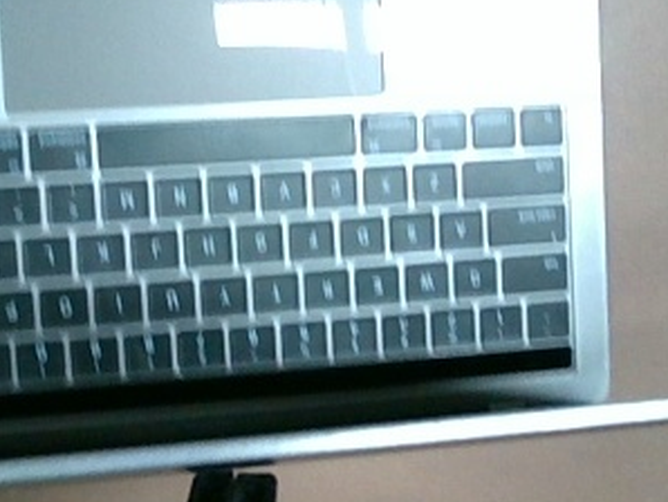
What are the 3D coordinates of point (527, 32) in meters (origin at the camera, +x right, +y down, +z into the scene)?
(0.073, -0.083, 0.328)

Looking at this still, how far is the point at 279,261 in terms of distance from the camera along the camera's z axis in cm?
31.9

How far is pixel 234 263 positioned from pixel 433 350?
8.3 centimetres

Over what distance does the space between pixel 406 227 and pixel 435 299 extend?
0.03 metres

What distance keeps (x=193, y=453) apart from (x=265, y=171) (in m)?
0.10

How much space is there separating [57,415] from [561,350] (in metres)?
0.19

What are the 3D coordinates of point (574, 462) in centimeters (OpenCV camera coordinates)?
(9.5, 8.3, 35.4)

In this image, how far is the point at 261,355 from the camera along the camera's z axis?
322 mm

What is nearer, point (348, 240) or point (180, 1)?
point (180, 1)

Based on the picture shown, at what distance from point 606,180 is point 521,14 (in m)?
0.07

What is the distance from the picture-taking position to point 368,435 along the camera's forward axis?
323 mm

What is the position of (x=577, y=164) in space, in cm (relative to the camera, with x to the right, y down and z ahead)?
(9.3, -3.4, 33.7)

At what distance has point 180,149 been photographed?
308 millimetres

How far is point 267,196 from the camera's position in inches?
12.42

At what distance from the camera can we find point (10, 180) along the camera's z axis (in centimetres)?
29.8

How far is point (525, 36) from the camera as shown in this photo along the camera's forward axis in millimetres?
328

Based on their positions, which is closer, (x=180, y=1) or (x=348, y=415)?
(x=180, y=1)

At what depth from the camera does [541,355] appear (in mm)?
343

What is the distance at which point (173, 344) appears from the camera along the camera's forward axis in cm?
31.5

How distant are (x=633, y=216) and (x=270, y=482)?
233mm

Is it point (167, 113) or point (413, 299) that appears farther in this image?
point (413, 299)
